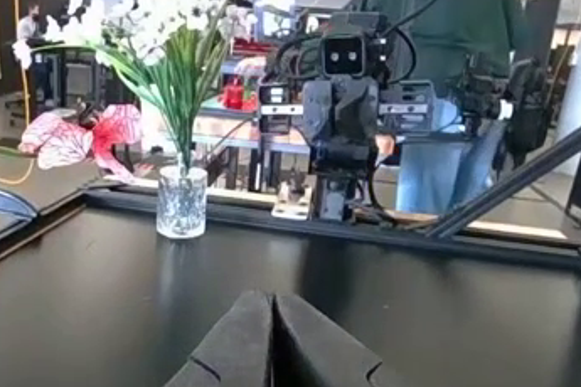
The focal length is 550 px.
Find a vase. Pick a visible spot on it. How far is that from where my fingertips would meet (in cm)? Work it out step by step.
Where the fingertips would meet: at (274, 320), depth ≈ 11.0 cm
Vase: at (181, 187), depth ≈ 68.4 cm
Forward = object depth - fingertip depth = 68.4 - 11.0 = 57.4 cm
Right of the fingertips ≈ -6.4 cm
Down from the fingertips ≈ -6.6 cm
Straight-line distance = √(forward² + right² + down²) = √(57.4² + (-6.4)² + (-6.6)²) = 58.1 cm
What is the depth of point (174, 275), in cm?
59.2
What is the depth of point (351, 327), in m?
0.508
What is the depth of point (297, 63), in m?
0.602
